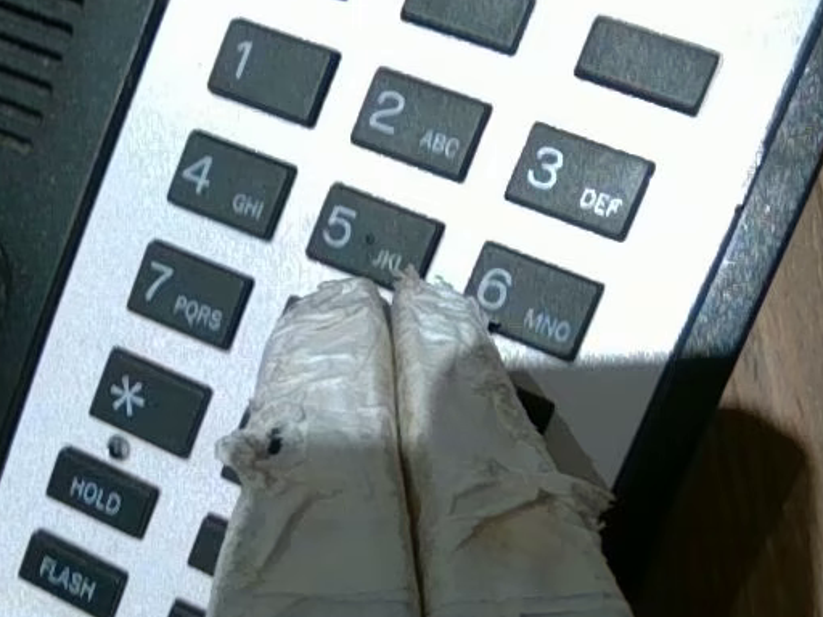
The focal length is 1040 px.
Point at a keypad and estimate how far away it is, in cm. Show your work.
Position in the image: (415, 124)
Opposite edges: (363, 103), (475, 144)
Size in pixels = sqrt((475 - 363)^2 + (144 - 103)^2) = 119 px
Actual size: about 1.4 cm
Depth = focal length * actual size / size in pixels = 1040 * 1.4 / 119 = 12.2 cm
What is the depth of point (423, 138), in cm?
11.9
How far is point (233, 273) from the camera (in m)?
0.126
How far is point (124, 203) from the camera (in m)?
0.130
